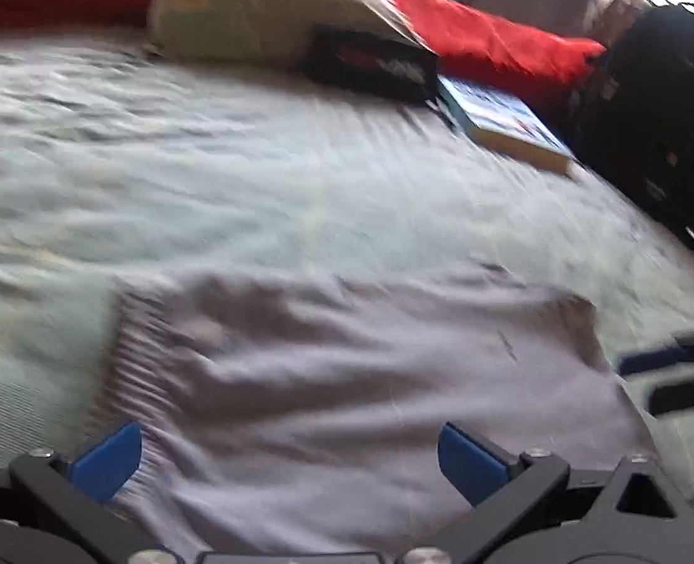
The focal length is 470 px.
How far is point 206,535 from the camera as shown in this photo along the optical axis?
153mm

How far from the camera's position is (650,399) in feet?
0.675

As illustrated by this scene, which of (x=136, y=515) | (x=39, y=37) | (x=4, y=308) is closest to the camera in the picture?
(x=136, y=515)

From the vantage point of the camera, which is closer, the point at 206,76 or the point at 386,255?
the point at 386,255

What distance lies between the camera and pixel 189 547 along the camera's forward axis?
0.481ft

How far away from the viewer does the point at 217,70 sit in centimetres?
56.4

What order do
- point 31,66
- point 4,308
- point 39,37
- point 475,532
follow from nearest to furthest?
1. point 475,532
2. point 4,308
3. point 31,66
4. point 39,37

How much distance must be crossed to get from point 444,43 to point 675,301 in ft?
2.109

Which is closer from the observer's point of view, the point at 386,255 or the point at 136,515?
the point at 136,515

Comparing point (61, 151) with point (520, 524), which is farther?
point (61, 151)

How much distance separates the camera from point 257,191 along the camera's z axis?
353 millimetres

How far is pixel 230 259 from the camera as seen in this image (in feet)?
0.931

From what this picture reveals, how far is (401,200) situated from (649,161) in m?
0.638

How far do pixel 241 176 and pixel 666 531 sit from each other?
36.0 centimetres

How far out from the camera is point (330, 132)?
19.53 inches

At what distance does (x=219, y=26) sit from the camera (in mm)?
580

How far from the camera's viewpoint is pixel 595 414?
277 millimetres

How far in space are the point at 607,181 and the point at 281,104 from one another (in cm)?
60.7

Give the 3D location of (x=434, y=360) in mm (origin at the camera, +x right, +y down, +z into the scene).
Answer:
(48, 42, 251)

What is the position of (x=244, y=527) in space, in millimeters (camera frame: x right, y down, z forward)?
(-38, 96, 162)

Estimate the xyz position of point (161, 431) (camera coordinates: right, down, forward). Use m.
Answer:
(-0.076, 0.061, 0.175)

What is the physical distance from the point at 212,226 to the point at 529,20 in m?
2.007

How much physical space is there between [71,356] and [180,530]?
100mm
